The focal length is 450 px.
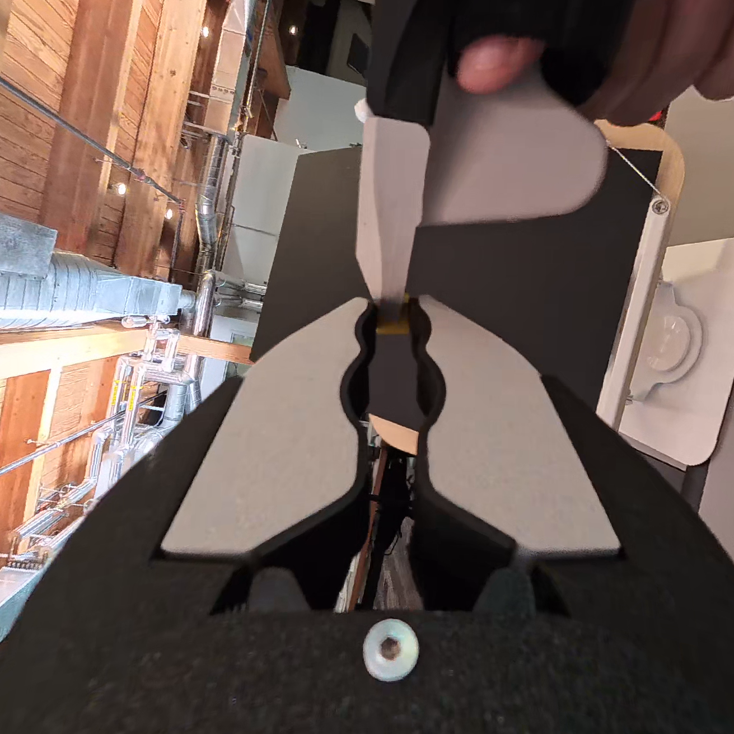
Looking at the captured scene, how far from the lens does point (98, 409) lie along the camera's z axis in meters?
5.22

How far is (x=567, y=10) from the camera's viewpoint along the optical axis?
81 mm

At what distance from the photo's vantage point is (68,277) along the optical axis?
272.9cm

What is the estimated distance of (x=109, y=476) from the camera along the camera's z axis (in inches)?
190.41

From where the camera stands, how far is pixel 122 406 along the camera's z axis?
504.2 cm

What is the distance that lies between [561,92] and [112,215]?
216.58 inches

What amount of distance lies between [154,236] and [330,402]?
5.60m

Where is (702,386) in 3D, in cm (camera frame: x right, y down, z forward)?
(33.0, 1.7, 42.0)

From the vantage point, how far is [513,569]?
0.201ft

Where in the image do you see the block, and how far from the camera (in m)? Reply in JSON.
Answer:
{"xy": [393, 325], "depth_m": 0.134}

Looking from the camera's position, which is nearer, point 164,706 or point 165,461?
point 164,706

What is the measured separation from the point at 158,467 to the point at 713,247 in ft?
1.78

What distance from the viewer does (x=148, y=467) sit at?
7.9 centimetres

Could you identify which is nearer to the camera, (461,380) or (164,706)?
(164,706)

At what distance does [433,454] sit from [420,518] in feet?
0.04

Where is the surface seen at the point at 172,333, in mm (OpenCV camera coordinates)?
(-1906, -356, 4634)

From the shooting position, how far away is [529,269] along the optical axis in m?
0.39
